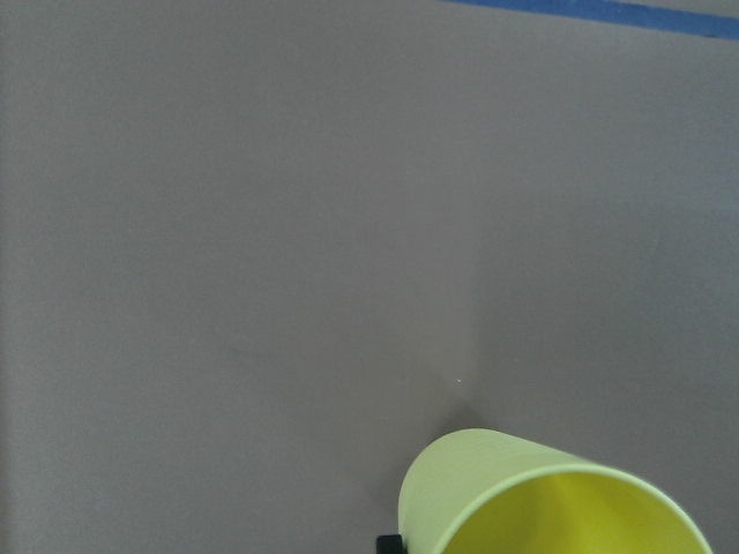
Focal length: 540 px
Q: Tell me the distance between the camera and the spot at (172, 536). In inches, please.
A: Roughly 8.0 in
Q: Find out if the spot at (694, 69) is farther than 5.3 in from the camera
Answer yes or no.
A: Yes
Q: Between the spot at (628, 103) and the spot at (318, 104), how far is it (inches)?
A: Roughly 5.2 in
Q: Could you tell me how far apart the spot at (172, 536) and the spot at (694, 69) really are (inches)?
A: Roughly 11.3 in
